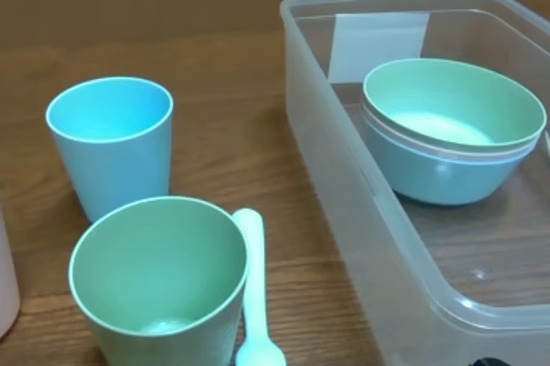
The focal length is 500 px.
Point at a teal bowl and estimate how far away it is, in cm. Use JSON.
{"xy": [444, 101], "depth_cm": 39.8}
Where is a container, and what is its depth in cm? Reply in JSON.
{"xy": [502, 278], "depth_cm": 30.6}
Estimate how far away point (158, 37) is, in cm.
59.1
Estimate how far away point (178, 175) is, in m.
0.388
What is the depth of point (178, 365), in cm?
20.1
